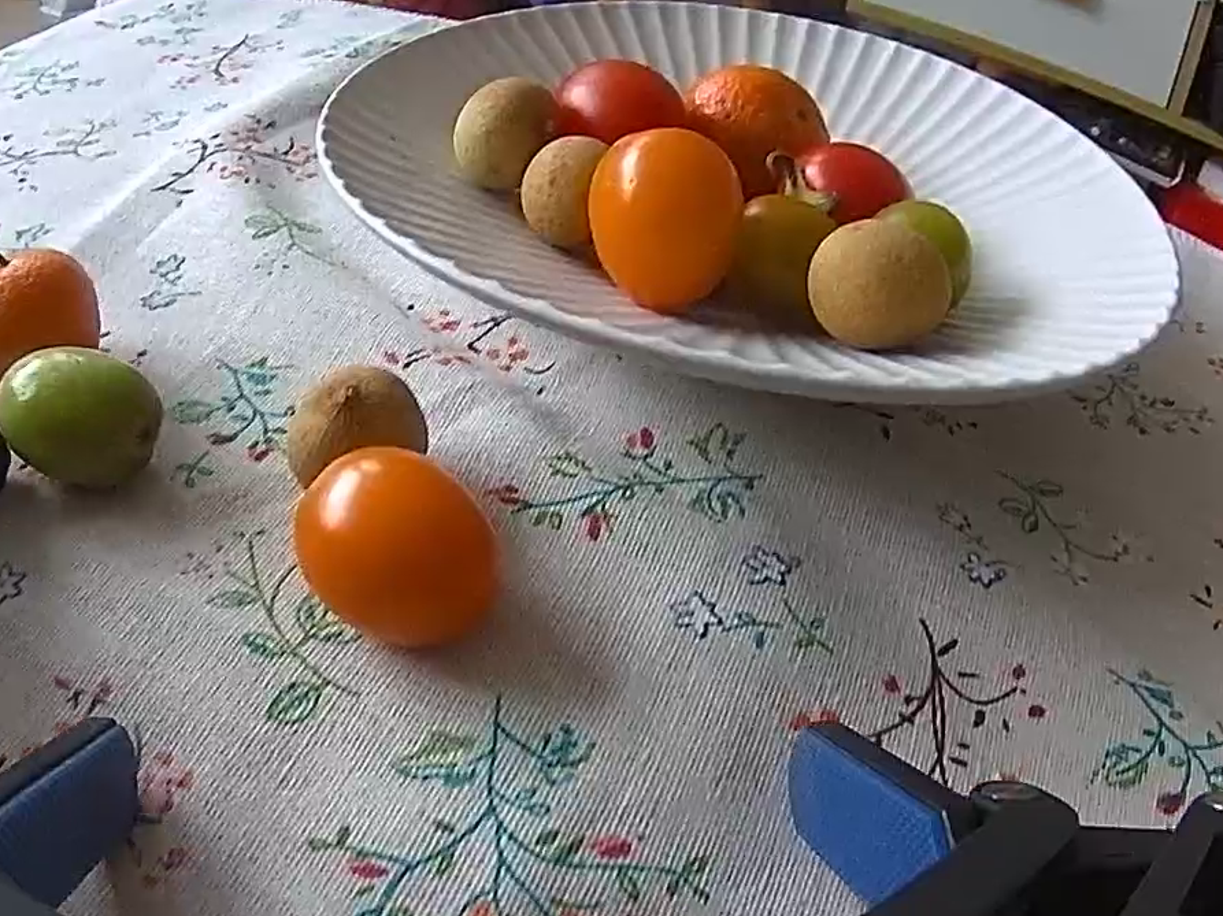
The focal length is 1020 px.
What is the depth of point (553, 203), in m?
0.219
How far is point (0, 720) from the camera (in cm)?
15.6
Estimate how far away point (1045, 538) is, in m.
0.191
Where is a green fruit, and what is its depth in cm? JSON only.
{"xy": [78, 414], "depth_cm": 18.4}
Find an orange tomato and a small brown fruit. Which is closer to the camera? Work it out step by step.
Orange tomato: at (391, 537), depth ~ 15.7 cm
Small brown fruit: at (360, 408), depth ~ 18.0 cm
Depths: 15.7 < 18.0
Answer: orange tomato
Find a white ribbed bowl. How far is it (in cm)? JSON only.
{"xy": [1075, 271], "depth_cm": 20.4}
